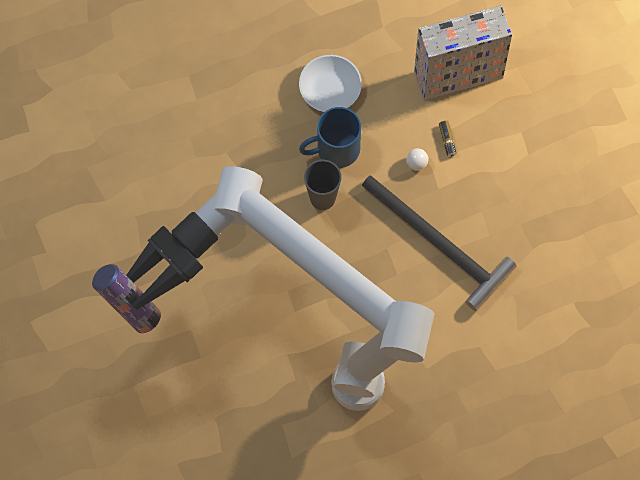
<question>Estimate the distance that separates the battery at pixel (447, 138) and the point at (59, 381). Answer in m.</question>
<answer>The actual distance between the battery at pixel (447, 138) and the point at (59, 381) is close to 0.82 m.</answer>
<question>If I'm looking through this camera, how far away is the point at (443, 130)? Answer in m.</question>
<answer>The scene depth at the point at (443, 130) is 3.65 m.</answer>
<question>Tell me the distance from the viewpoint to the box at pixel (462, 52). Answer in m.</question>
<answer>The z-distance from the camera to the box at pixel (462, 52) is 3.52 m.</answer>
